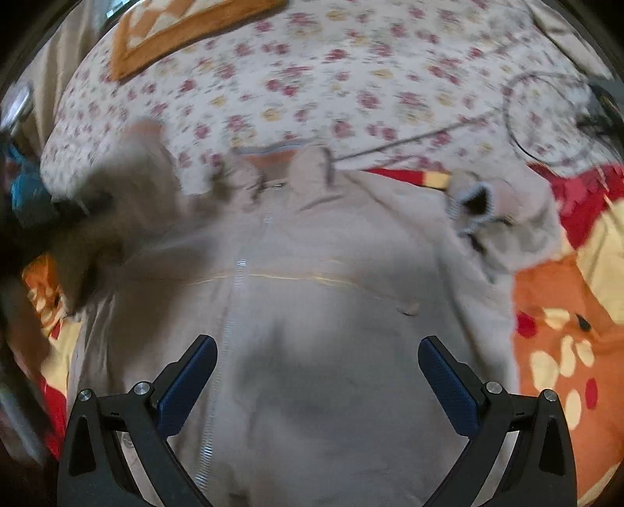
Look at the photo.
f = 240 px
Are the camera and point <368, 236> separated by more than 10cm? yes
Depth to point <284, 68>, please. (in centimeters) 28.2cm
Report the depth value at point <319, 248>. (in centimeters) 23.0cm
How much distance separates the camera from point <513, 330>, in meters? 0.114m
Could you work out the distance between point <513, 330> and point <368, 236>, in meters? 0.155m
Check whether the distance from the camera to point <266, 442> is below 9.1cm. no
